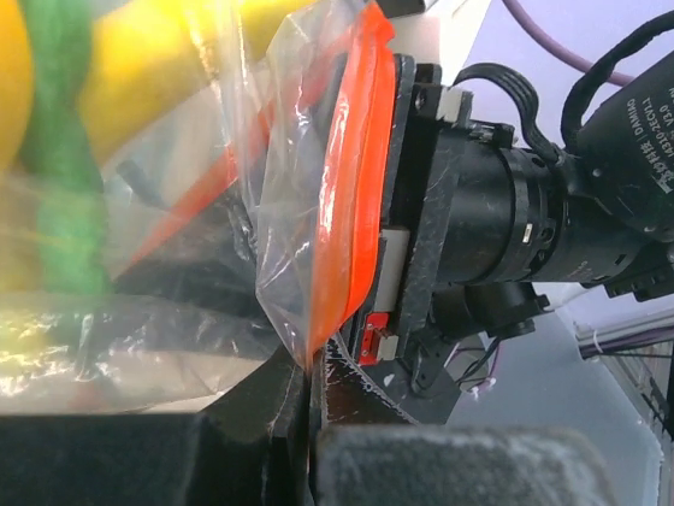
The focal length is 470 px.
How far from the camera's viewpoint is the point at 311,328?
4.51 inches

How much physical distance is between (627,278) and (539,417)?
499mm

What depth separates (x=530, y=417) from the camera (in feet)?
2.06

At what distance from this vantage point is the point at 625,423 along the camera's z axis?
0.79 metres

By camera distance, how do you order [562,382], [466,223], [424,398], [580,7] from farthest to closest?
[562,382]
[580,7]
[424,398]
[466,223]

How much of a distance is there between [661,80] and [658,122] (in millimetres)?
13

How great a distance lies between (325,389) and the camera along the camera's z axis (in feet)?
0.29

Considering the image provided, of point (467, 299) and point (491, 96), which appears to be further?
point (491, 96)

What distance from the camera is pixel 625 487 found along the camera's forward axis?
713 mm

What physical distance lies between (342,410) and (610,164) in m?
0.13

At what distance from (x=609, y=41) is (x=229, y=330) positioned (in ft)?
2.12

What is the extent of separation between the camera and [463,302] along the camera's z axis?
533mm

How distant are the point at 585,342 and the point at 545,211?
72.8 cm

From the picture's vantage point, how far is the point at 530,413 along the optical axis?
631 millimetres

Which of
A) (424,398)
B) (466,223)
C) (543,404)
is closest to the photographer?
(466,223)

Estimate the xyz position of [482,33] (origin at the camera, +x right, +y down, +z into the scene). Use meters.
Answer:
(0.209, -0.317, 0.668)

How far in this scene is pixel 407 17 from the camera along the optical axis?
0.15 m

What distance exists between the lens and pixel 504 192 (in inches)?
6.47

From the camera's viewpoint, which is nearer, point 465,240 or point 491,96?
point 465,240

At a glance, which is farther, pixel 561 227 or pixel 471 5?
pixel 561 227

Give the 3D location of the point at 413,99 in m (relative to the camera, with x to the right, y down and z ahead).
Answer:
(0.022, -0.045, 0.136)

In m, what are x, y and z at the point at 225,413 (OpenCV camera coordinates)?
(-0.018, 0.026, 0.076)
